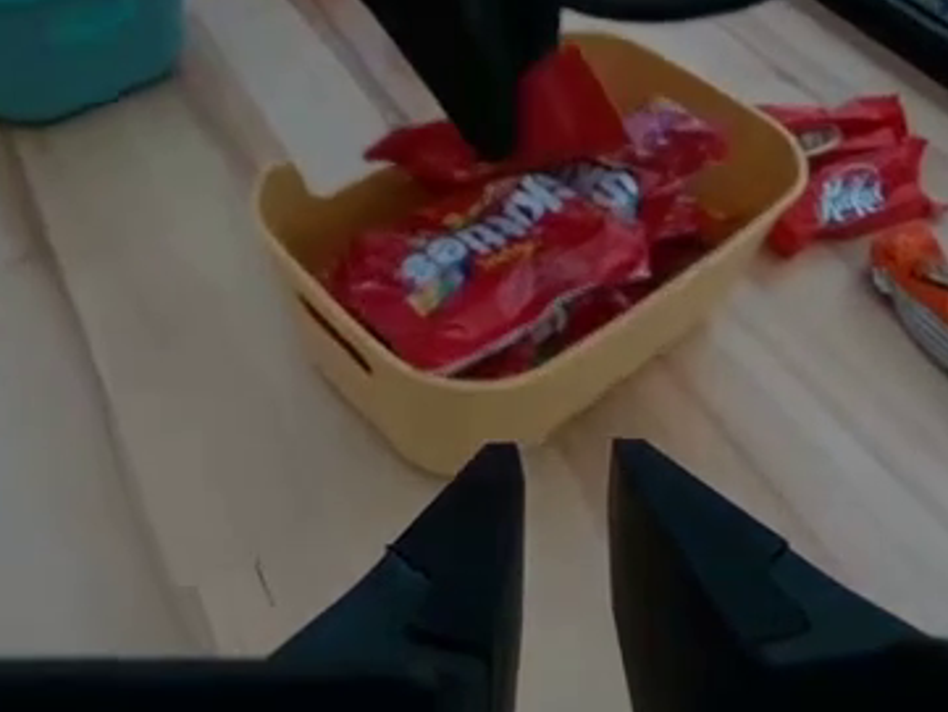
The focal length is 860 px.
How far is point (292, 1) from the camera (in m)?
0.411
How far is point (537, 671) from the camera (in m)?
0.212
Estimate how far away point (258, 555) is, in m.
0.228
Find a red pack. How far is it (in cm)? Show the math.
Location: (865, 195)
Edges: (836, 158), (858, 234)
Span in the image = √((858 − 836)² + (234 − 158)²) = 79 px
True span ≈ 3.0 cm
Depth = focal length × true span ÷ span in the image = 860 × 3.0 ÷ 79 = 32.7 cm
